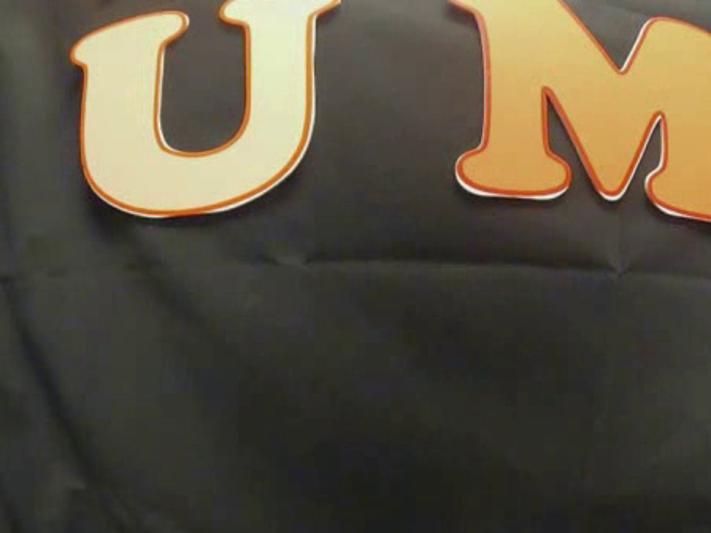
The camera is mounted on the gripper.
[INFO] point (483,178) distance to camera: 512 millimeters
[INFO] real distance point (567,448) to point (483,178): 354 millimeters
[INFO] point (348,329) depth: 527 millimeters
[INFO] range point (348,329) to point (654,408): 376 millimeters
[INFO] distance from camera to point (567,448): 512 millimeters
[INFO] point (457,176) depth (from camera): 514 millimeters
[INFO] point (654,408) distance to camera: 505 millimeters
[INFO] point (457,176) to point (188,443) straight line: 456 millimeters
